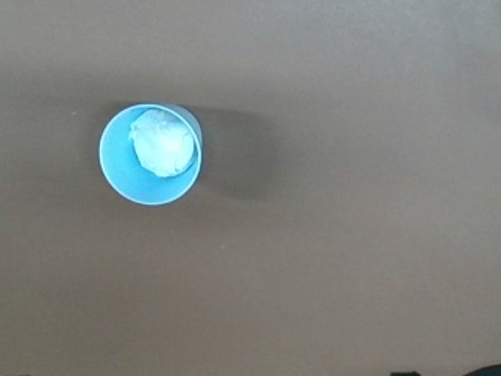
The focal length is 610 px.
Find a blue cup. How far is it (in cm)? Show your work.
Location: (130, 178)
Edges: (99, 155), (200, 155)
Apparent size = 200 - 99 = 101 px
Real size ≈ 8.1 cm
Distance from the camera = focal length × real size / apparent size = 610 × 8.1 / 101 = 48.9 cm
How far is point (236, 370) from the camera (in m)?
0.574
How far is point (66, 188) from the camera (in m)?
0.543
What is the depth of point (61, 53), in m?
0.516
